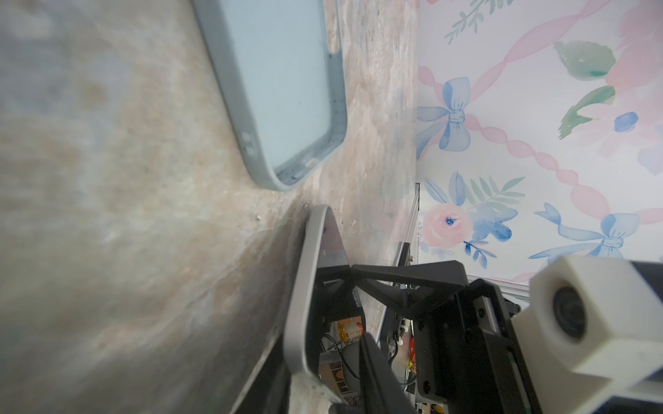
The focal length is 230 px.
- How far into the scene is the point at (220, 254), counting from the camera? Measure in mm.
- 74 millimeters
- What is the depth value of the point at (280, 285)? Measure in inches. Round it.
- 4 inches
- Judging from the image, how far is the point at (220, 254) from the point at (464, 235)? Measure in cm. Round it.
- 69 centimeters
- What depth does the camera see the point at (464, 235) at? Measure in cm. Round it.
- 62 centimeters
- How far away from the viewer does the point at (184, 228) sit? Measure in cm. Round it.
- 6 centimeters
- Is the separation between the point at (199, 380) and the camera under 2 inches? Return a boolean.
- false
